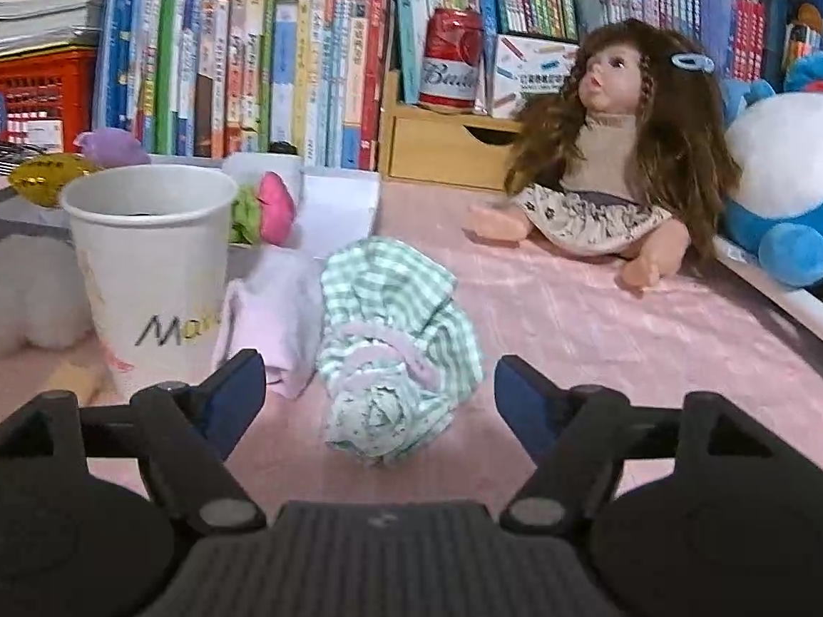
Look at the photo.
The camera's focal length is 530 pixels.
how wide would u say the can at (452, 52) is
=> 6 cm
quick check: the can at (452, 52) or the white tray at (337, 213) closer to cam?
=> the white tray
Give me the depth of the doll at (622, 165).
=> 42 cm
